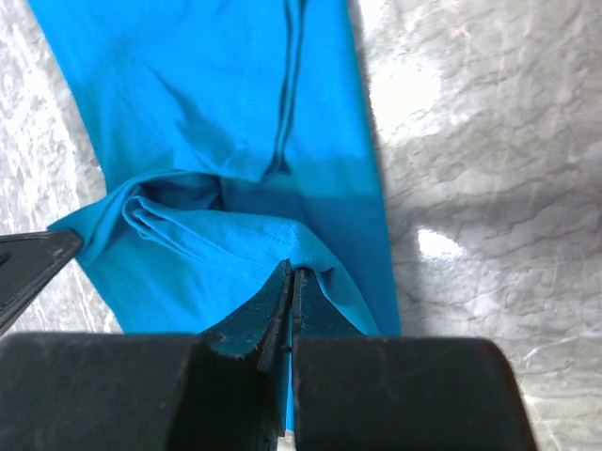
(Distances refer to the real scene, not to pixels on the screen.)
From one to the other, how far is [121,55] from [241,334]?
0.216m

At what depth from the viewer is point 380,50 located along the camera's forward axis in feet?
0.501

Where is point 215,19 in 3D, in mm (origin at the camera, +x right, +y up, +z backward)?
(-45, 100, -179)

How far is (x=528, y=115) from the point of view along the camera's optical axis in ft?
0.439

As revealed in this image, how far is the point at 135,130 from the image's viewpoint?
0.786ft

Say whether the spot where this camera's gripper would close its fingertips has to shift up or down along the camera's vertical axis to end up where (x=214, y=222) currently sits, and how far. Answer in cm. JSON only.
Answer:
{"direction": "up", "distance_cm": 1.9}

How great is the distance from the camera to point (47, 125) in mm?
305

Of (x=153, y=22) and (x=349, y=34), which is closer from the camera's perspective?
(x=349, y=34)

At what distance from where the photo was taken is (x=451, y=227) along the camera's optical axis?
0.532 feet

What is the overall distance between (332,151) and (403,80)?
0.043 metres

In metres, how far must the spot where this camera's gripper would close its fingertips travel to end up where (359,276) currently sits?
0.049

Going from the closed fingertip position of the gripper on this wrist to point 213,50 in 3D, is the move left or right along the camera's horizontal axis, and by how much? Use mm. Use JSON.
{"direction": "left", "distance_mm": 43}

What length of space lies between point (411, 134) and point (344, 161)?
0.031m

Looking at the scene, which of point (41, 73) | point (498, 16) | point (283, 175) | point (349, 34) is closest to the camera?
point (498, 16)

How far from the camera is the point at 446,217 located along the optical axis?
0.162 meters

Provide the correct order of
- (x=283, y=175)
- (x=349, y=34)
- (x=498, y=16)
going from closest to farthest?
(x=498, y=16) → (x=349, y=34) → (x=283, y=175)

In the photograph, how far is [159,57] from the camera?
0.679ft

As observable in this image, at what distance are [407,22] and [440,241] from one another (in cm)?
9.2

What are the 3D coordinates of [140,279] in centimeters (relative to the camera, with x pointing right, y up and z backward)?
(-11.5, -3.8, -25.2)

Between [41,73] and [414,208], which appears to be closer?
[414,208]

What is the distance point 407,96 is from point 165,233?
145mm

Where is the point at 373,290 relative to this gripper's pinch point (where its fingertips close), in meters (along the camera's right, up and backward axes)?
(0.038, -0.015, -0.037)

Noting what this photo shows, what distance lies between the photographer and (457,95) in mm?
144

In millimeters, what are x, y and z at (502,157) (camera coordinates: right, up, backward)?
(76, 26, -143)

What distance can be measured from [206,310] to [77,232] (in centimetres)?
9.5

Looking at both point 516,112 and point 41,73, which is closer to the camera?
point 516,112

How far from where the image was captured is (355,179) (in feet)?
0.560
